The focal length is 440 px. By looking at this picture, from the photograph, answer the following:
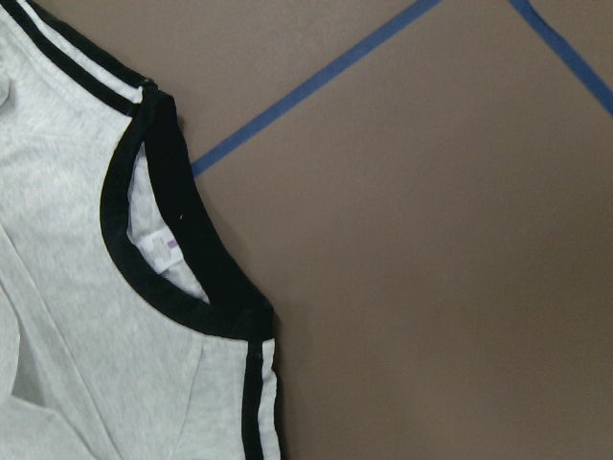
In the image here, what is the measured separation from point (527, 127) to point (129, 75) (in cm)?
26.7

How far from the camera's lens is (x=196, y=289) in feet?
0.94

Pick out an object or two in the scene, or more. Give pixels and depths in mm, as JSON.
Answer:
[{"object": "collar", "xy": [145, 278], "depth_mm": 293}]

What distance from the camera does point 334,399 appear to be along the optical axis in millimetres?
266

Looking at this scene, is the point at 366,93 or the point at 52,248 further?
the point at 52,248

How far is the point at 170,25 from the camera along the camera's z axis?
0.31m

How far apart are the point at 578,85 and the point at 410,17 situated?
11.1 cm

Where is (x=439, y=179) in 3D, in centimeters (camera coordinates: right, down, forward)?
(8.1, -3.0, 27.2)

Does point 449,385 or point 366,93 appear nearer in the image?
point 449,385

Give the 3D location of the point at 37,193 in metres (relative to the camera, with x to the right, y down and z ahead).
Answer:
(-0.193, -0.025, 0.316)

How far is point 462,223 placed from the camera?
0.874ft

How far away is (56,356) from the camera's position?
29.8 cm

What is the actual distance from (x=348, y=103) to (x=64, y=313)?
237 mm

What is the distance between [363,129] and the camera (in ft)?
0.93

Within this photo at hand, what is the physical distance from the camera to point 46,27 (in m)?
0.33

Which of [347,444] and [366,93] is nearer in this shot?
[347,444]

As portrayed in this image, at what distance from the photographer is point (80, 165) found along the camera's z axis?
313mm

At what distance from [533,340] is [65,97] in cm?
35.1
